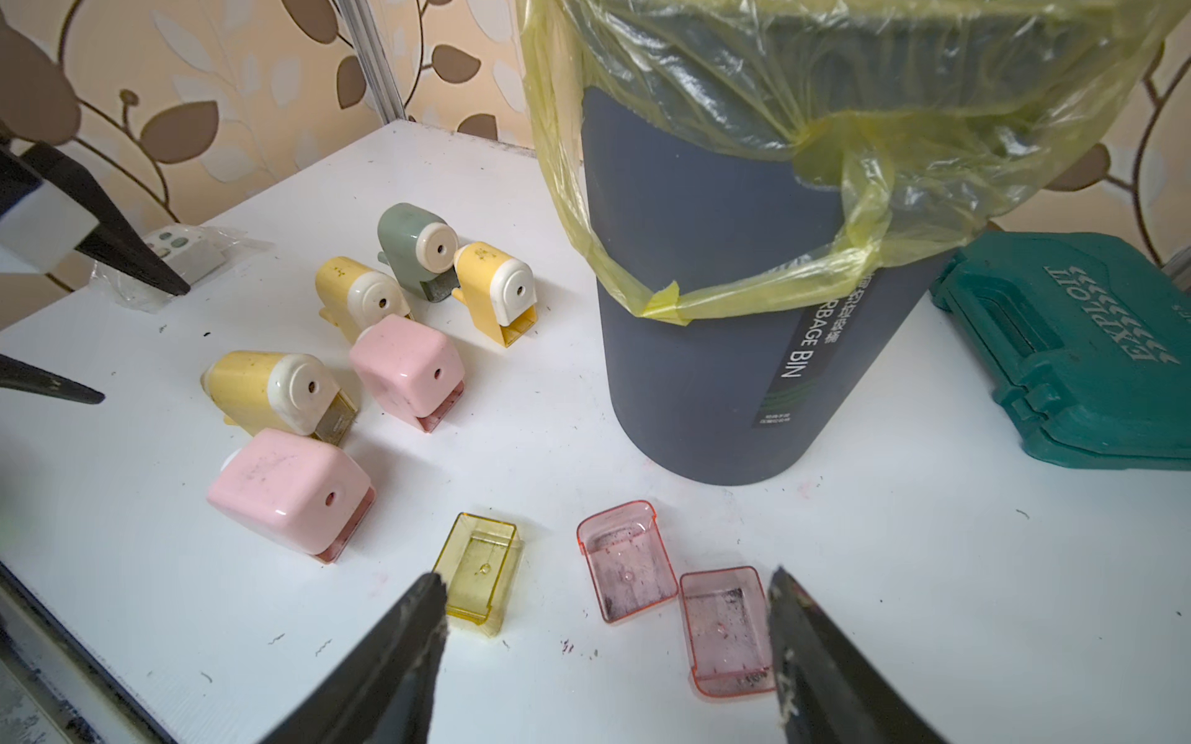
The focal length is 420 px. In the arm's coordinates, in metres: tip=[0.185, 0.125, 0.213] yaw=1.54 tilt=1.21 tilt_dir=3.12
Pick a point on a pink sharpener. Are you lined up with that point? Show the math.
Pink sharpener: at (291, 487)
Going straight down, the gripper lands at: (619, 710)
Error right in the image ~ -0.199 m
Error up in the image ~ 0.093 m
Image right, in the arm's axes = (cos(yaw), sin(yaw)) = (cos(1.54), sin(1.54)) = (0.031, 1.000)
Image up, in the arm's axes = (-sin(yaw), cos(yaw)) = (-1.000, 0.031)
Move = error right * image right + error up * image up = -0.199 * (0.031, 1.000) + 0.093 * (-1.000, 0.031) = (-0.099, -0.196) m
Target = tip + move = (0.185, 0.125) + (-0.099, -0.196) = (0.086, -0.071) m
Distance to move = sqrt((-0.099)**2 + (-0.196)**2) = 0.220 m
Lined up (within 0.02 m)? 0.220 >= 0.02, so no
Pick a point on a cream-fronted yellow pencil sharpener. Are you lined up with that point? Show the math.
Cream-fronted yellow pencil sharpener: at (270, 391)
Going straight down, the gripper lands at: (619, 710)
Error right in the image ~ -0.244 m
Error up in the image ~ 0.158 m
Image right, in the arm's axes = (cos(yaw), sin(yaw)) = (cos(1.54), sin(1.54)) = (0.031, 1.000)
Image up, in the arm's axes = (-sin(yaw), cos(yaw)) = (-1.000, 0.031)
Move = error right * image right + error up * image up = -0.244 * (0.031, 1.000) + 0.158 * (-1.000, 0.031) = (-0.166, -0.239) m
Target = tip + move = (0.185, 0.125) + (-0.166, -0.239) = (0.019, -0.114) m
Distance to move = sqrt((-0.166)**2 + (-0.239)**2) = 0.291 m
Lined up (within 0.02 m)? 0.291 >= 0.02, so no
